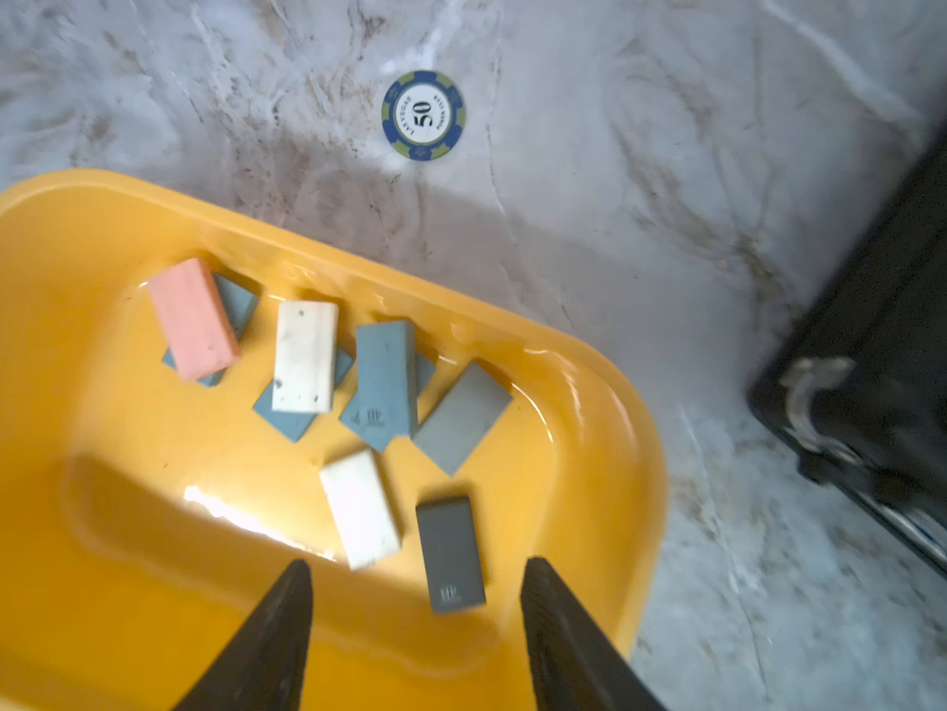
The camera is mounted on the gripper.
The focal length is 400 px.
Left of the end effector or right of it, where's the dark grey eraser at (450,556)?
Right.

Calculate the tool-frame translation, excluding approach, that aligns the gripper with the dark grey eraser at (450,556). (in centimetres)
Right: 1.3cm / down: 6.8cm.

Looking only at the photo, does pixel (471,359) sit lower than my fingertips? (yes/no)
No.

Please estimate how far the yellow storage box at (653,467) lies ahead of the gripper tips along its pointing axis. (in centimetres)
3.6cm.

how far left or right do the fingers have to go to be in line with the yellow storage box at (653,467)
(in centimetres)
Right: 7.3cm.

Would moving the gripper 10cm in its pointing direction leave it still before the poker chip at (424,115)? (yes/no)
Yes.

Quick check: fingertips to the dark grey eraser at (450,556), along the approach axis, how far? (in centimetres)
6.0cm.

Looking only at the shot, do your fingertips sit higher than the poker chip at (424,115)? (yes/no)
No.

